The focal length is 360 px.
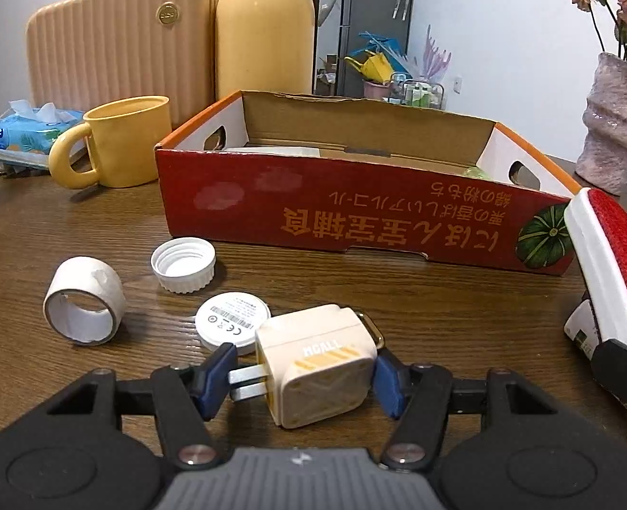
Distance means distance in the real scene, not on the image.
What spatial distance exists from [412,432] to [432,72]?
2.348 m

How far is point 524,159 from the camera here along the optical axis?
0.317 metres

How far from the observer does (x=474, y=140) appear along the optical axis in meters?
0.402

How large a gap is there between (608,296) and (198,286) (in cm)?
21.6

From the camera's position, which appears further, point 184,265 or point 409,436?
point 184,265

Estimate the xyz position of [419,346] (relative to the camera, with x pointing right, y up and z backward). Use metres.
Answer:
(0.058, -0.050, -0.185)

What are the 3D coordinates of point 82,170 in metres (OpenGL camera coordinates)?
(-0.275, 0.103, -0.355)

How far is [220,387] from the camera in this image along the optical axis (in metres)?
0.112

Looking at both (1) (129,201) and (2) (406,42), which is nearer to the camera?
(1) (129,201)

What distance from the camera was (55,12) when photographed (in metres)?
0.316

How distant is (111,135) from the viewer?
285 mm

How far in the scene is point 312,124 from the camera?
0.410 m

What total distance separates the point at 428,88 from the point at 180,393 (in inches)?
80.42

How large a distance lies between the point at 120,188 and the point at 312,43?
0.316 metres

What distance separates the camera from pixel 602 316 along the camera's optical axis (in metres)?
0.114

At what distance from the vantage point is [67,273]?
149 millimetres

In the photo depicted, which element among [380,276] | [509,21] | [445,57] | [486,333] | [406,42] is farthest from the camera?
[406,42]

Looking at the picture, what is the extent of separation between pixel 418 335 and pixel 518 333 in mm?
71

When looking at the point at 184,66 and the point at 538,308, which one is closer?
the point at 538,308

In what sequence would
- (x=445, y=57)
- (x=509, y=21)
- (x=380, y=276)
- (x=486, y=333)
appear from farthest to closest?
(x=445, y=57), (x=509, y=21), (x=380, y=276), (x=486, y=333)

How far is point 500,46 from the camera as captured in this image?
3.779 feet

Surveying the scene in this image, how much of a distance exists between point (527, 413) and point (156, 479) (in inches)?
3.49

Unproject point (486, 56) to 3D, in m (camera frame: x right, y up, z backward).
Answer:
(0.774, 0.882, -1.280)
